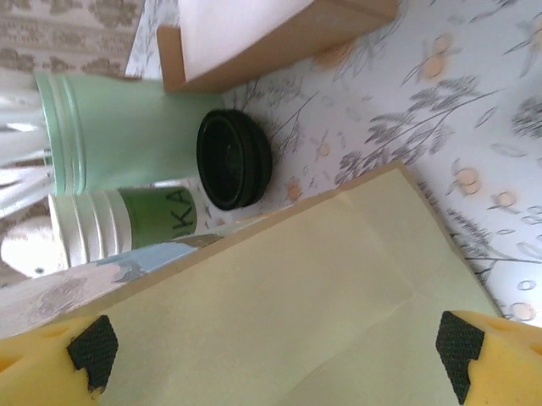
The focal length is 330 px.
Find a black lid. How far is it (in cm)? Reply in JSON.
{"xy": [241, 172], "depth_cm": 26.9}
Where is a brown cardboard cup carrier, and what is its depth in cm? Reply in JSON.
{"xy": [307, 27], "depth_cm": 17.7}
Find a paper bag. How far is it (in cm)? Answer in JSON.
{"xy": [313, 308], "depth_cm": 13.6}
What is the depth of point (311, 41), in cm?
20.1
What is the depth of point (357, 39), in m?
0.204
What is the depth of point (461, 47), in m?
0.160
